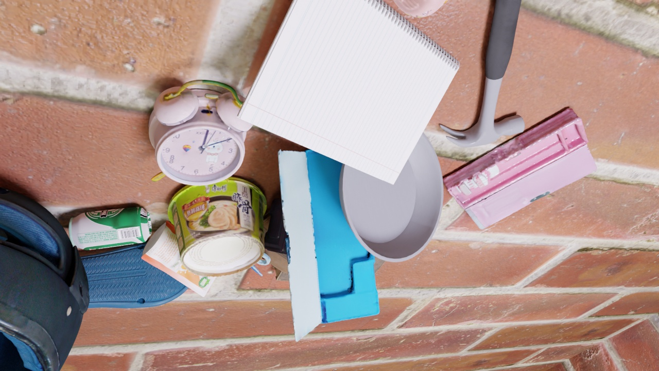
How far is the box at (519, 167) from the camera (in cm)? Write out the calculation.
Edge pixels: (457, 203), (585, 132)
Physical span ≈ 25.4 cm
Span in the image = √((585 - 457)² + (203 - 132)²) = 146 px
Focal length ≈ 470 px
Depth = focal length · physical span / span in the image = 470 · 25.4 / 146 = 81.8 cm
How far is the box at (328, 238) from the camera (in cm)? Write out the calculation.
Edge pixels: (281, 151), (300, 339)
Physical span ≈ 26.1 cm
Span in the image = √((300 - 281)² + (339 - 151)²) = 189 px
Depth = focal length · physical span / span in the image = 470 · 26.1 / 189 = 64.9 cm
